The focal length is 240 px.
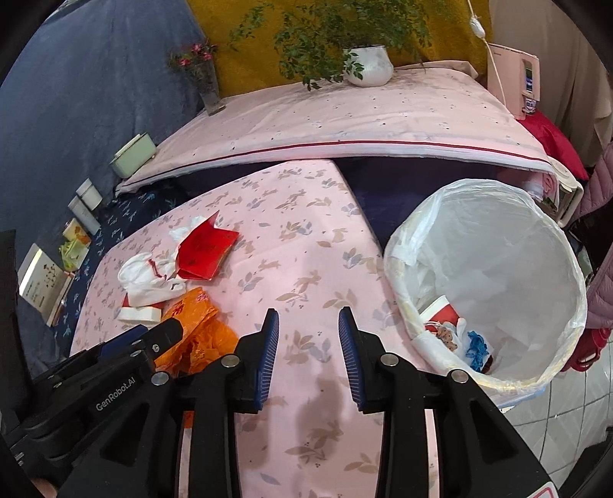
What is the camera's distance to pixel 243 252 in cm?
31.0

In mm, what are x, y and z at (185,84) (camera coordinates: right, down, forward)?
(-633, -889, 857)

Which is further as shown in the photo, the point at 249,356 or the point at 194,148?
the point at 194,148

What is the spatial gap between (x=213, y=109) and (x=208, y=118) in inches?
3.67

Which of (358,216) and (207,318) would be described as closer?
(207,318)

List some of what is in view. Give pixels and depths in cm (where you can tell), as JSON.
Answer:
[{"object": "pink appliance", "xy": [515, 84]}, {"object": "orange bags", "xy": [199, 333], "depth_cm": 22.2}, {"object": "vase", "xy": [207, 84], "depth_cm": 83.5}, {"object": "white liner", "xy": [494, 276], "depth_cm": 30.6}]

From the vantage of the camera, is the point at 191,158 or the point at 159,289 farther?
the point at 191,158

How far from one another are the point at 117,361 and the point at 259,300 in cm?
18.5

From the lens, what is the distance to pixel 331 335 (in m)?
0.21

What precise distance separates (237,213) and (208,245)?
8.7 cm

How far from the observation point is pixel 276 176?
0.41 metres

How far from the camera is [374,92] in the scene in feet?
1.72

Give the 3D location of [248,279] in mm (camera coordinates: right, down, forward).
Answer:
(-71, 27, 278)

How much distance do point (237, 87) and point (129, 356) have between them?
1.31 m

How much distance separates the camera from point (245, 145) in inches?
17.95

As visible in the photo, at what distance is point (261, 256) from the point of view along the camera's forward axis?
29.6 centimetres

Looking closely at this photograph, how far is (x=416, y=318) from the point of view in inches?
6.99

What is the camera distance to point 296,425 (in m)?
0.17
